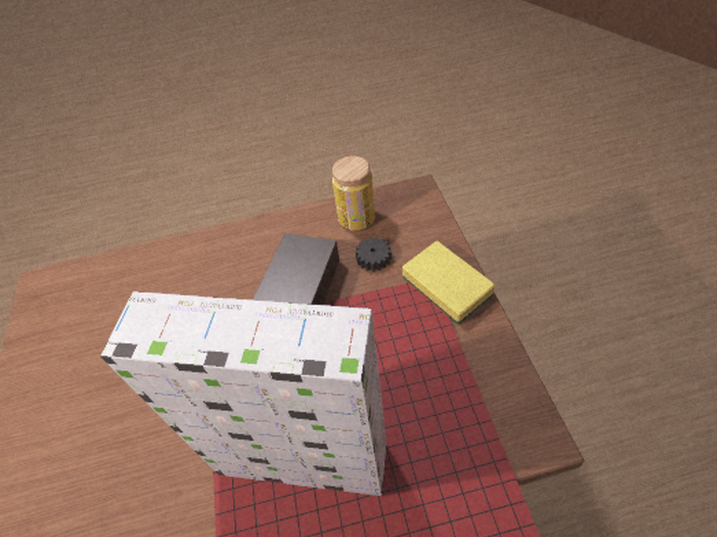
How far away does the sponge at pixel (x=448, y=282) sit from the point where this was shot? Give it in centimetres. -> 71cm.
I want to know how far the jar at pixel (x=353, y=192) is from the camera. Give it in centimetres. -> 75cm.
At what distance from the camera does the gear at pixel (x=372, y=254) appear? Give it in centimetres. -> 76cm.
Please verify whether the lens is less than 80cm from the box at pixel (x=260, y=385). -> Yes.
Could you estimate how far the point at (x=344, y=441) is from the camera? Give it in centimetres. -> 44cm.
